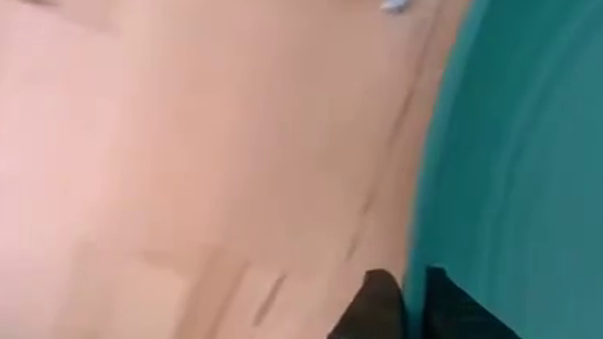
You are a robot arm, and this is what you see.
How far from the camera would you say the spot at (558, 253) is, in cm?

13.1 cm

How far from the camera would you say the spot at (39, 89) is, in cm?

19.6 cm

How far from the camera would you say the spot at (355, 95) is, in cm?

17.0 cm

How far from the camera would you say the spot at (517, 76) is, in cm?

12.2 cm

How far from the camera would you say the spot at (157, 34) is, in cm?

18.3 cm

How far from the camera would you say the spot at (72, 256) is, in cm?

20.4 cm

